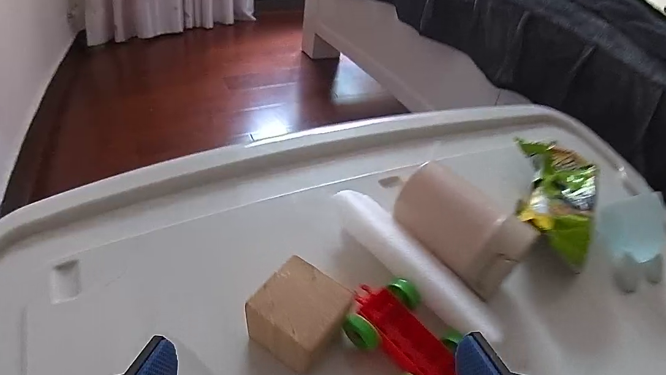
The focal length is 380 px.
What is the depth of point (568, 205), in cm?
21.7
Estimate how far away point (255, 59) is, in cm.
129.4
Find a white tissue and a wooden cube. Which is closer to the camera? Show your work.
White tissue: pixel (364, 219), depth ≈ 20.8 cm
Wooden cube: pixel (296, 313), depth ≈ 15.5 cm
Depths: 15.5 < 20.8
Answer: wooden cube
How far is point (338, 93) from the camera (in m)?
1.16
